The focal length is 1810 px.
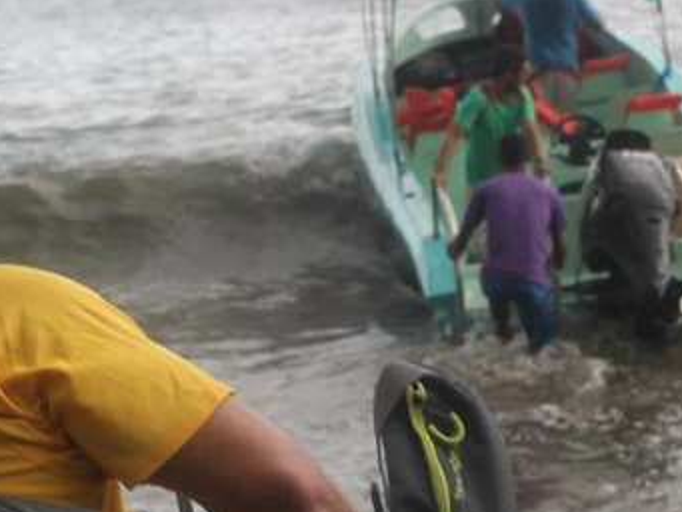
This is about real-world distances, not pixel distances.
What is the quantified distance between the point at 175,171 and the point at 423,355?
7.22 m

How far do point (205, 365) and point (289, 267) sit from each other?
3.62m

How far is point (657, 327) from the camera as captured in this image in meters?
9.59

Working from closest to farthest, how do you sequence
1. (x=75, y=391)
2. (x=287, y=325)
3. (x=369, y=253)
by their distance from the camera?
(x=75, y=391), (x=287, y=325), (x=369, y=253)

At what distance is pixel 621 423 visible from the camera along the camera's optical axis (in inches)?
333

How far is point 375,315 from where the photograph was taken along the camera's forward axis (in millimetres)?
12343

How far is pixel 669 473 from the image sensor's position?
7.49 meters

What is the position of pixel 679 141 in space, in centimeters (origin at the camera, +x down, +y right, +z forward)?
(-77, 225, 1197)

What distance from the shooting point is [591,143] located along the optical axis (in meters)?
11.7

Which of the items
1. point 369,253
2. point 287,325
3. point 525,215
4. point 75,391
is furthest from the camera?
point 369,253

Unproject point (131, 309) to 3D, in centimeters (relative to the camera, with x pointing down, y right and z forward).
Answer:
(39, -152, 1321)

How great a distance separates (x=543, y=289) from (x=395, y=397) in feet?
24.3

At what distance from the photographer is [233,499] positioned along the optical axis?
2.00 m

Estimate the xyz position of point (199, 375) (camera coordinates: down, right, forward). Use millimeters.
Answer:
(129, -153, 1962)

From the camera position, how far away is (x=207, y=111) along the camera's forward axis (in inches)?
947

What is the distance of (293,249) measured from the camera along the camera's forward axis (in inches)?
601

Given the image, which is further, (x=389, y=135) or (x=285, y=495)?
(x=389, y=135)

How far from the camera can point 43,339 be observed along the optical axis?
75.0 inches

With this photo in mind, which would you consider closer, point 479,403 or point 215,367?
point 479,403

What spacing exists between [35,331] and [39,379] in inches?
2.0

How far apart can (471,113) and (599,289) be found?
130 centimetres

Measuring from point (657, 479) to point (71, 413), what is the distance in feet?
18.9

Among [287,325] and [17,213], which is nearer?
[287,325]
